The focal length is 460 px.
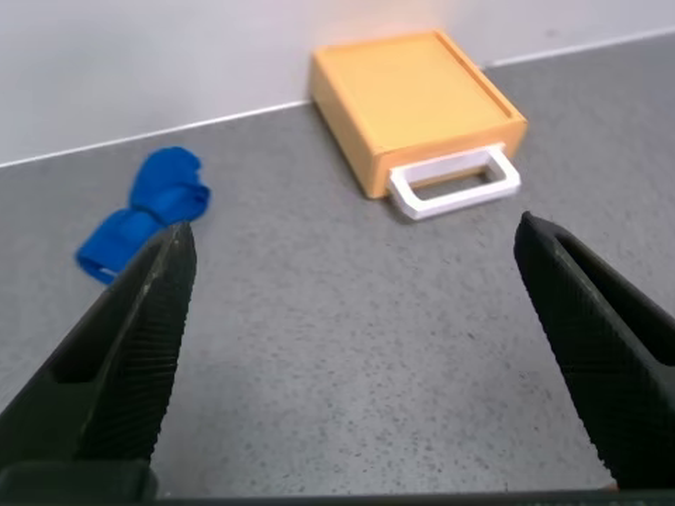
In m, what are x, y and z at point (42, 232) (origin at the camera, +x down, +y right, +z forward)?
(-0.023, -0.332, 0.495)

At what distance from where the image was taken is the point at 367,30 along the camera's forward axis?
0.60 meters

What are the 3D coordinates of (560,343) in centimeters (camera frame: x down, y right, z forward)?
(2.0, 4.9, 10.2)

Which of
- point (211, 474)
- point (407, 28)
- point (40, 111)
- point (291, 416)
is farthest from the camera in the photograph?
point (407, 28)

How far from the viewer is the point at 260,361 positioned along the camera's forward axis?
42.6cm

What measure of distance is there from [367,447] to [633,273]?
1.171 feet

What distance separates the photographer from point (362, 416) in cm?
40.4

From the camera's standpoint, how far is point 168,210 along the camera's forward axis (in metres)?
0.48

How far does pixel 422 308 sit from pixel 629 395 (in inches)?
15.53

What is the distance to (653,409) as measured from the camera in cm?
7.4

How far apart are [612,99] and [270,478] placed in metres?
0.71

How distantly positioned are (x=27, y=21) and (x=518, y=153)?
1.939 feet

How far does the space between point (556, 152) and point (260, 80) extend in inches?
16.08

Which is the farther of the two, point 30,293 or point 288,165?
point 288,165

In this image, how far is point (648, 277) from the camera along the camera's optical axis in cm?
51.1

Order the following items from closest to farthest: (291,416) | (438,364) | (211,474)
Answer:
(211,474), (291,416), (438,364)

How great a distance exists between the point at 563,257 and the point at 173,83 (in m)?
0.56

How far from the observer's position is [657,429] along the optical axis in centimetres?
7.3

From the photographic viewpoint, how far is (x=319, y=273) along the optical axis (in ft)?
1.60

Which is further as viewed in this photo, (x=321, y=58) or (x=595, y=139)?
(x=595, y=139)

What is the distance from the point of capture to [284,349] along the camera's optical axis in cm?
43.6

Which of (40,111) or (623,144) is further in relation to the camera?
(623,144)

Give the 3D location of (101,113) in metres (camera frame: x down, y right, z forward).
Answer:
(-0.173, -0.291, 0.545)
